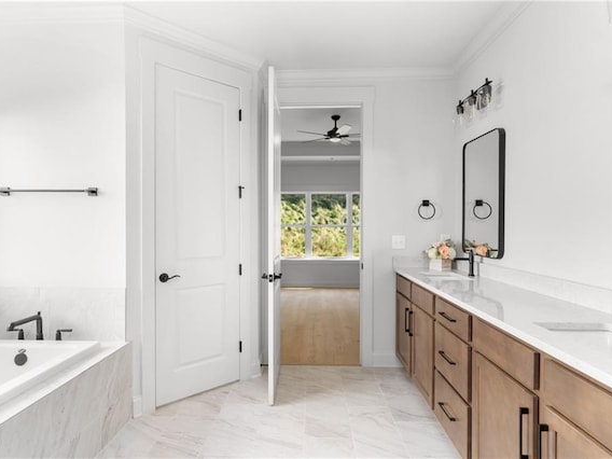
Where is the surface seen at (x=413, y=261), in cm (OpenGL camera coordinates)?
(95, -28, -331)

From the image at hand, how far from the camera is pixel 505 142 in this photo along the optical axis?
2442 mm

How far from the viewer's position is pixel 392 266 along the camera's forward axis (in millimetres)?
3320

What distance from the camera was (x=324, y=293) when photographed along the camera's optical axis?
6917 millimetres

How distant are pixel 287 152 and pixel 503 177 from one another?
4.76 m

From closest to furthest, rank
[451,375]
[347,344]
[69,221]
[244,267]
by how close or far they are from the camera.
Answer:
[451,375]
[69,221]
[244,267]
[347,344]

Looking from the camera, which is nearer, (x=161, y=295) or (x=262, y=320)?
(x=161, y=295)

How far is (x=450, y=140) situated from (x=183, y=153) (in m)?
2.28

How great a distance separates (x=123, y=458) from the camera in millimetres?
1963

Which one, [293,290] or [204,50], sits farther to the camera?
[293,290]

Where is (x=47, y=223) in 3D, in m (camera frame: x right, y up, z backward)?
(-1.68, 0.04, -2.35)

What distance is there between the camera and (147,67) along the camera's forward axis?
2.44 metres

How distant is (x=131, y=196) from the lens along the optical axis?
2.38m

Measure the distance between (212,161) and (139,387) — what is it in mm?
1651

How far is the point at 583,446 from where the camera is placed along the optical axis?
103cm

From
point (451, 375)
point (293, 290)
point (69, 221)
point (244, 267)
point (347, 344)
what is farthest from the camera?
point (293, 290)

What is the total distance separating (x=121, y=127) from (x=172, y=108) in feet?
1.29

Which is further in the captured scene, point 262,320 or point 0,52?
point 262,320

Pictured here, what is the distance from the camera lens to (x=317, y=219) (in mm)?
7539

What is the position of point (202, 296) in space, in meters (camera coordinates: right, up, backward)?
(-0.77, -0.50, -2.71)

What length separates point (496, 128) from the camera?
8.35ft

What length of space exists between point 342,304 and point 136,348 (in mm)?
3979

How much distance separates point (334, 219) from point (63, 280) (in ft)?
18.5
